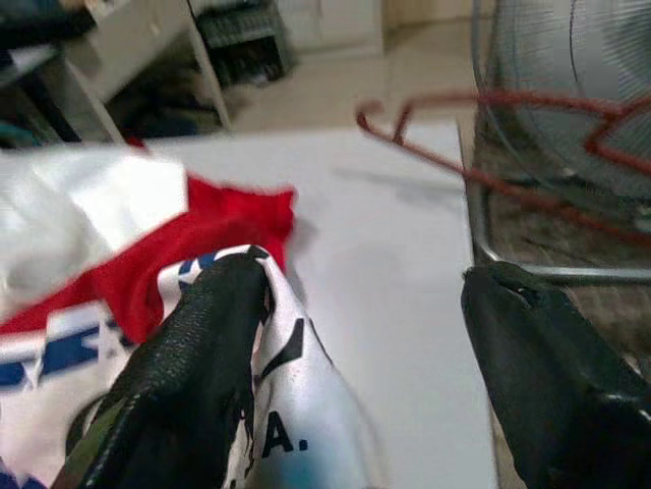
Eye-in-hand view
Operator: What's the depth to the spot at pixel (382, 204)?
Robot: 324 mm from the camera.
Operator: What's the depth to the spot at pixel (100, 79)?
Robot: 905 mm from the camera.
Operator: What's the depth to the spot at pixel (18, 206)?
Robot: 196 mm from the camera.
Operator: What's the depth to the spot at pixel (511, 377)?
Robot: 77 mm from the camera.
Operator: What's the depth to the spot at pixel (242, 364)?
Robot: 78 mm from the camera.
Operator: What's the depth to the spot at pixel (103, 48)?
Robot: 903 mm from the camera.
